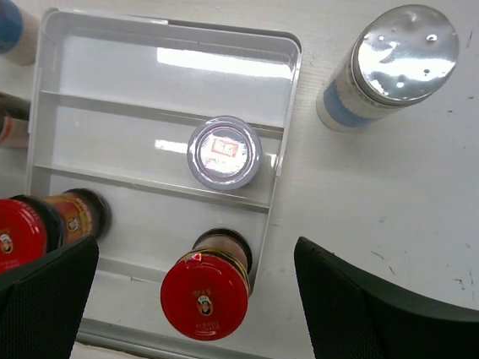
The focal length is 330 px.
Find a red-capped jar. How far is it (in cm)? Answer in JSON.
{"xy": [19, 228], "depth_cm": 26.1}
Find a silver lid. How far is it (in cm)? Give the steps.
Position in the image: (405, 57)
Endpoints: (372, 21), (438, 88)
Apparent size = √((438 - 372)² + (88 - 21)²) = 94 px
Physical size ≈ 5.7 cm
Distance = focal length × physical size / apparent size = 330 × 5.7 / 94 = 20.0 cm
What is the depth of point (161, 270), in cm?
38.8
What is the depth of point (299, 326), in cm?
37.4
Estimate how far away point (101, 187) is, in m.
0.39
